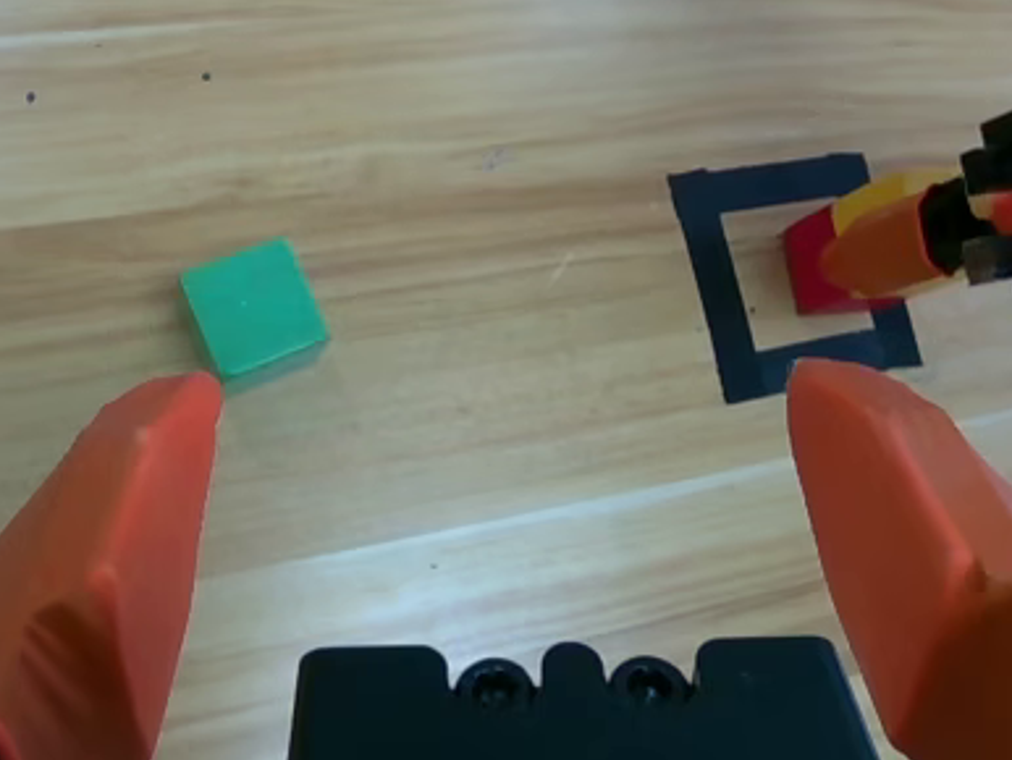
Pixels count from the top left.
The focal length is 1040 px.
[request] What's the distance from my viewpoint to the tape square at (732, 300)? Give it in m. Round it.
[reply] 0.44 m
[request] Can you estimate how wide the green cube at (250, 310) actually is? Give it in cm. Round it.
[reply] 4 cm
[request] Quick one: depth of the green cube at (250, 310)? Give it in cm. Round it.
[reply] 35 cm
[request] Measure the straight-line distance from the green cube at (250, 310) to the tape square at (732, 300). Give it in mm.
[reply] 212 mm
